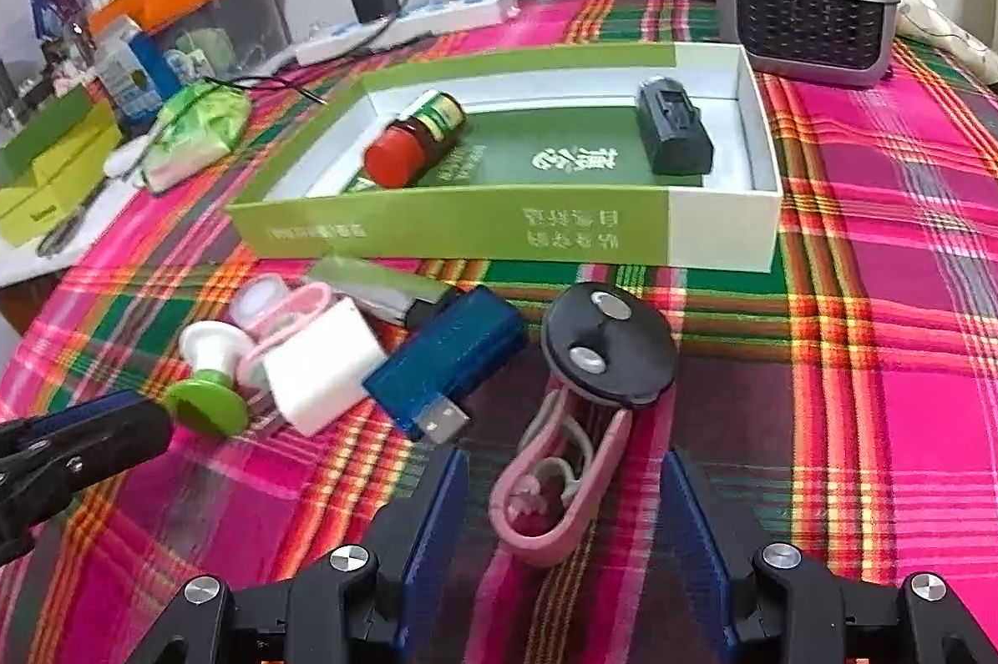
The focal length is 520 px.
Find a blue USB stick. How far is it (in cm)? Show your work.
Pixel: (421, 385)
Edges: (395, 422), (515, 307)
Apparent size = √((515 − 395)² + (422 − 307)²) = 166 px
Physical size ≈ 5.1 cm
Distance from the camera = focal length × physical size ÷ apparent size = 520 × 5.1 ÷ 166 = 16.0 cm
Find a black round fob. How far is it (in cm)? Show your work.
Pixel: (602, 336)
Edges: (548, 310), (673, 381)
Apparent size = √((673 − 548)² + (381 − 310)²) = 144 px
Physical size ≈ 4.0 cm
Distance from the camera = focal length × physical size ÷ apparent size = 520 × 4.0 ÷ 144 = 14.4 cm
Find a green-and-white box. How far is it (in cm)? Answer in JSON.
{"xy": [551, 122], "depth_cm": 26.4}
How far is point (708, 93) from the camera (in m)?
0.260
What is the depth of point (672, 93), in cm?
22.5
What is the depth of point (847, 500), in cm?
11.7
